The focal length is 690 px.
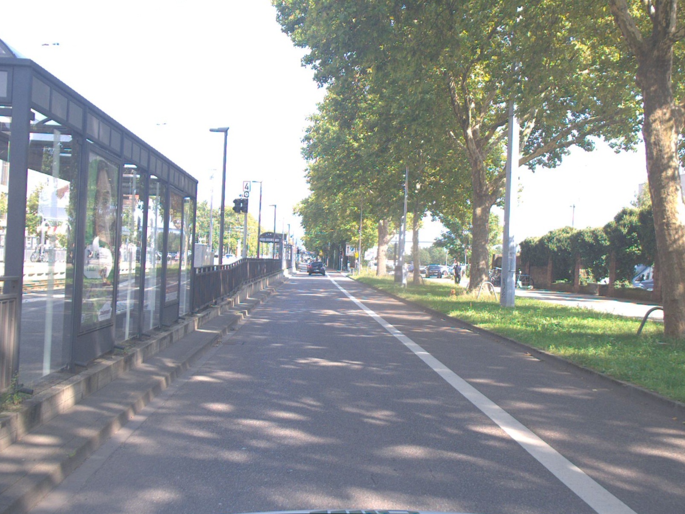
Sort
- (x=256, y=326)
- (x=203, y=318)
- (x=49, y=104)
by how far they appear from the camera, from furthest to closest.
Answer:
(x=256, y=326), (x=203, y=318), (x=49, y=104)

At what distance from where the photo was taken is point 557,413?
6.90 m

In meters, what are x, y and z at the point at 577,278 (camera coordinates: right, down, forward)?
(13.82, 1.19, 41.00)

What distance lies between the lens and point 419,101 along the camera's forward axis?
25.2m

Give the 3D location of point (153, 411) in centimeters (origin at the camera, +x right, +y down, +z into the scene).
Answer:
(-180, 140, 654)

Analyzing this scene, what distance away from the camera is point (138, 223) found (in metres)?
8.98

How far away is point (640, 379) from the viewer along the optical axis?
839cm

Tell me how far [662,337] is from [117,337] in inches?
375

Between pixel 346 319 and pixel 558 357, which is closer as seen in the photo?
pixel 558 357

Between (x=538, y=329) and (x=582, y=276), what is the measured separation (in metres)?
29.0

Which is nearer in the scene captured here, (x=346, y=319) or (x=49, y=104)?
(x=49, y=104)

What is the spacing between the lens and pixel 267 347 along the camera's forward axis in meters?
11.7

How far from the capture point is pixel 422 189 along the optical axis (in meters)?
47.6

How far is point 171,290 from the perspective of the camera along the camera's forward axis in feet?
37.2

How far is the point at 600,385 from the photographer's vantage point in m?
8.64

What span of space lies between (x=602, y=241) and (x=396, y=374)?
33941mm

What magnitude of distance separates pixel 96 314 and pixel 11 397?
224 cm

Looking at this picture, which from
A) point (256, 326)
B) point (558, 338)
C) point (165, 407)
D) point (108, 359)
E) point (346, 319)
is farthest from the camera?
point (346, 319)

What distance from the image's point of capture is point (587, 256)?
4069cm

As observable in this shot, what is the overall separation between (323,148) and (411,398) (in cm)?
3476

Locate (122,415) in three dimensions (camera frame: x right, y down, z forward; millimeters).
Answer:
(-1952, 1338, 6094)

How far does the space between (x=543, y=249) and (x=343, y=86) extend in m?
35.7

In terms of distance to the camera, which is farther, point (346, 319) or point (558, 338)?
point (346, 319)
